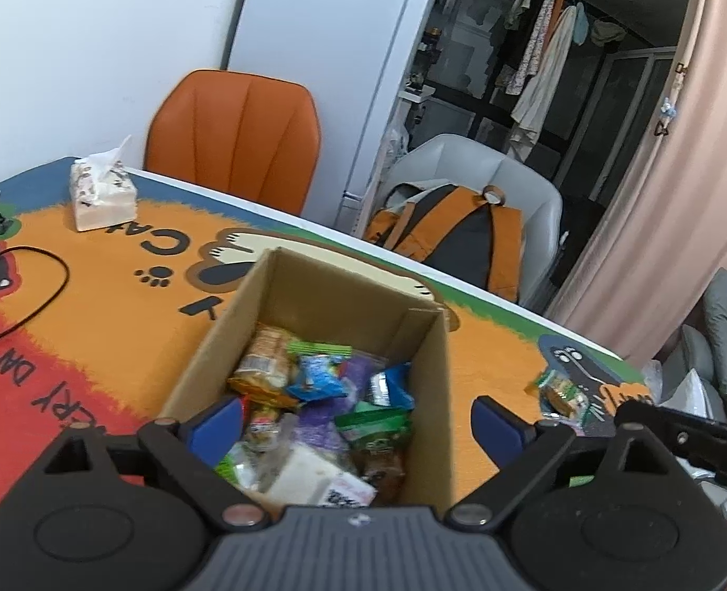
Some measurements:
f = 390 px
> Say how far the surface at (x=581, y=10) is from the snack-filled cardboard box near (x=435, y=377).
About 281.5 cm.
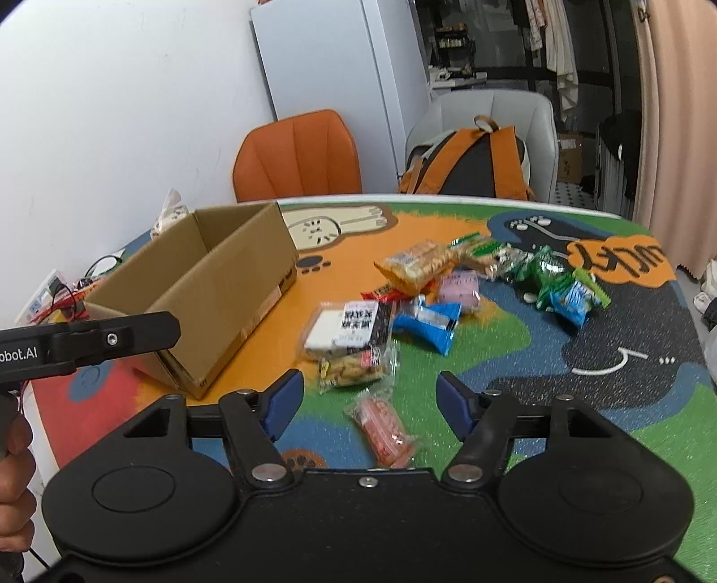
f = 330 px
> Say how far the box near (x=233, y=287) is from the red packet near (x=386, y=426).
About 18.3 cm.
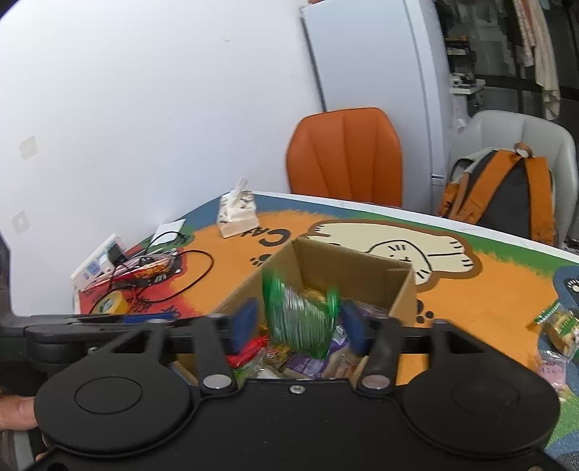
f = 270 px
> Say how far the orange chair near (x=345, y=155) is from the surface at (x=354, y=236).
About 67.1 cm.
